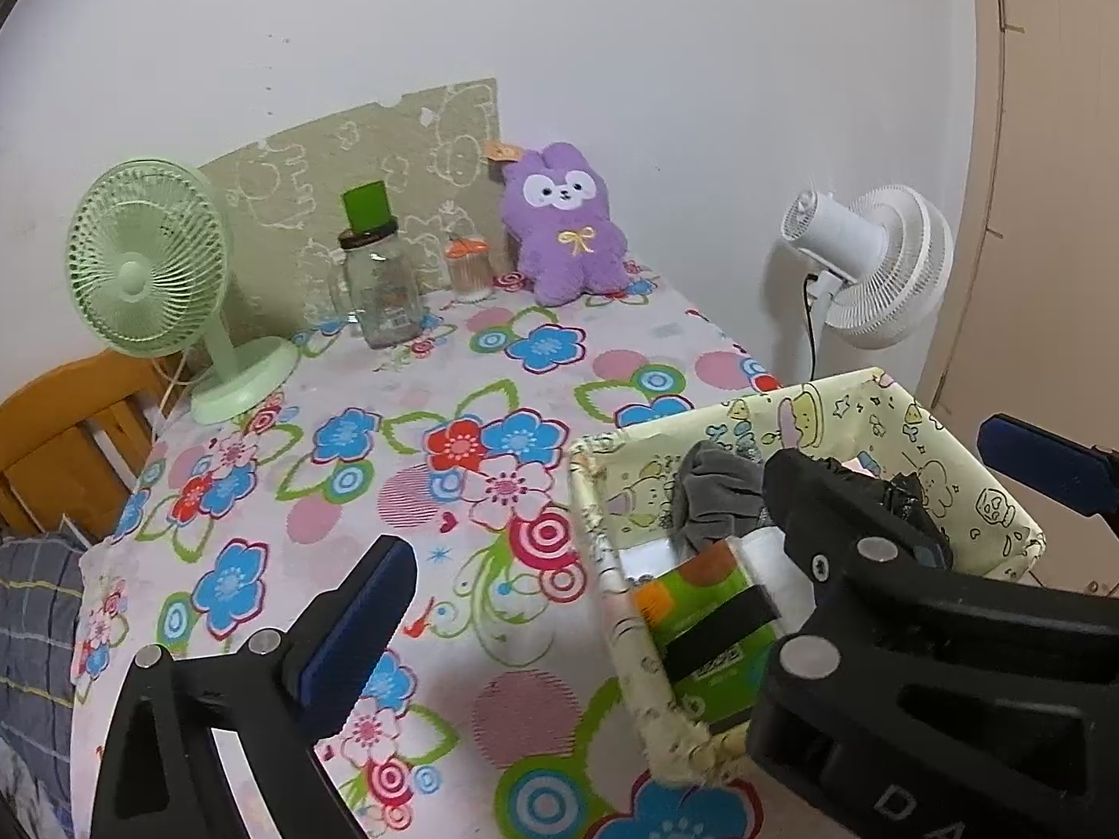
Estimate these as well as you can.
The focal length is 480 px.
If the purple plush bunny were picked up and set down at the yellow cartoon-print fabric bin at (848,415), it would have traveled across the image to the right.
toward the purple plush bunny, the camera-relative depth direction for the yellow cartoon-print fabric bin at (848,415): farther
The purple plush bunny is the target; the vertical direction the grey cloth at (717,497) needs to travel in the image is up.
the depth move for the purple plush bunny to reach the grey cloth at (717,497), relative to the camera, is closer
